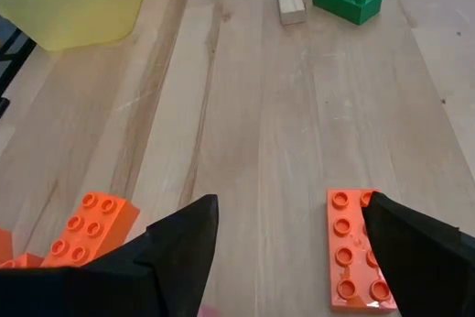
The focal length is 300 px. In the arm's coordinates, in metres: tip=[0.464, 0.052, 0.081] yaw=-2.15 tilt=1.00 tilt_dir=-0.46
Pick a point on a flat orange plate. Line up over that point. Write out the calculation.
Flat orange plate: at (356, 253)
Where the gripper would land: (308, 266)
Error right in the image ≈ 0.026 m
Error up in the image ≈ 0.000 m
Image right, in the arm's axes = (cos(yaw), sin(yaw)) = (cos(-2.15), sin(-2.15)) = (-0.547, -0.837)
Image up, in the arm's axes = (-sin(yaw), cos(yaw)) = (0.837, -0.547)
Move = error right * image right + error up * image up = 0.026 * (-0.547, -0.837) + 0.000 * (0.837, -0.547) = (-0.014, -0.022) m
Goal = tip + move = (0.464, 0.052) + (-0.014, -0.022) = (0.450, 0.030) m
Distance to move = sqrt((-0.014)^2 + (-0.022)^2) = 0.026 m
Lined up before the move (within 0.02 m)? 0.026 >= 0.02, so no
